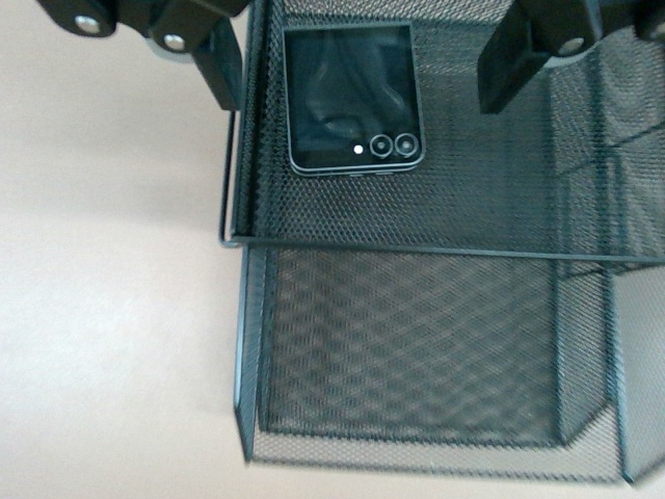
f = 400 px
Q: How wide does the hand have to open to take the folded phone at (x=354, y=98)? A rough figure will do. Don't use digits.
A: Seven centimetres
